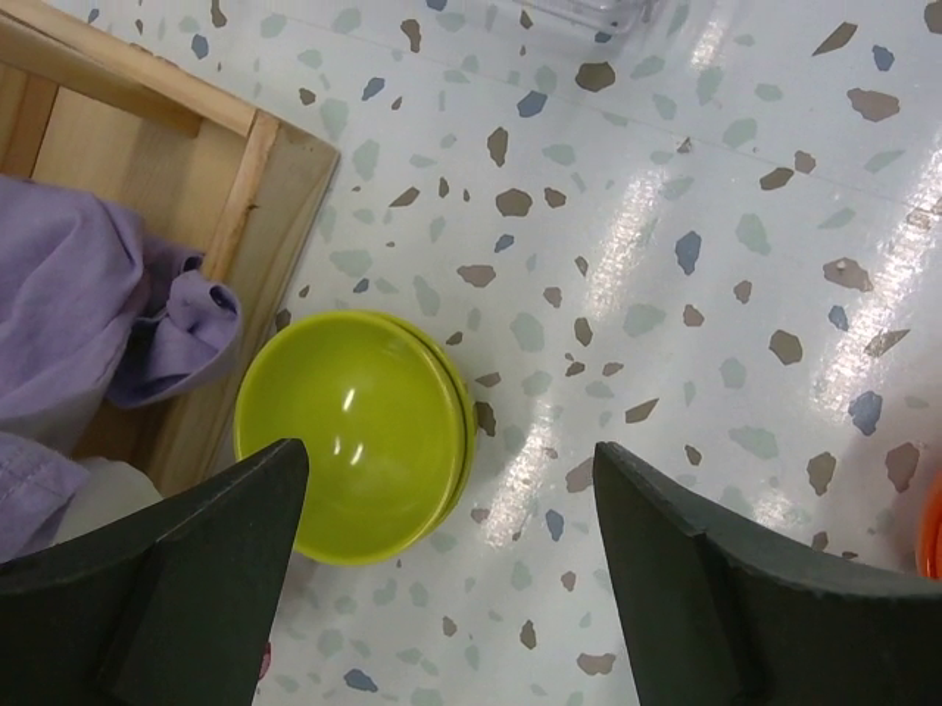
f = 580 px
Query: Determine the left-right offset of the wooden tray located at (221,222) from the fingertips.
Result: Left 120 millimeters.
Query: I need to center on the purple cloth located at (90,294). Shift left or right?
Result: Left.
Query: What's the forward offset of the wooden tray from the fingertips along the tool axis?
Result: 160 millimeters.
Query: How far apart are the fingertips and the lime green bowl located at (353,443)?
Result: 153 millimeters.
